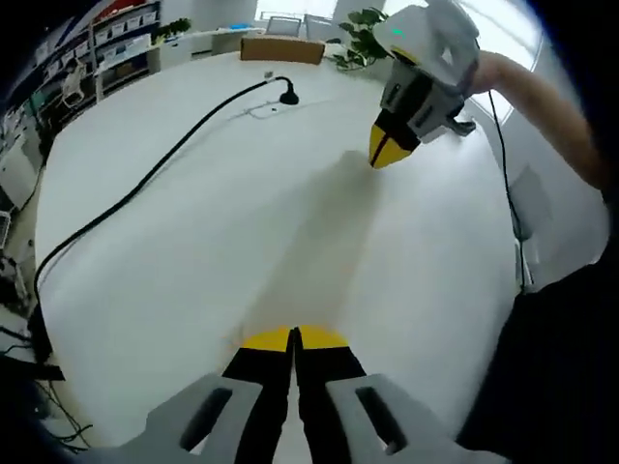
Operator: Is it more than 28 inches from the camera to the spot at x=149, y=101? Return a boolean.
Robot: False
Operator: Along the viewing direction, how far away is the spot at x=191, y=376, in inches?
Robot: 4.5
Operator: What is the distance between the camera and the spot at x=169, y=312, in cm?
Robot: 13.7
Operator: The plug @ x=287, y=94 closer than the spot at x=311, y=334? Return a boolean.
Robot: False
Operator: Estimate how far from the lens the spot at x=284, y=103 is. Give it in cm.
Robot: 32.7
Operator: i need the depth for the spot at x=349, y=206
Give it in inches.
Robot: 8.8
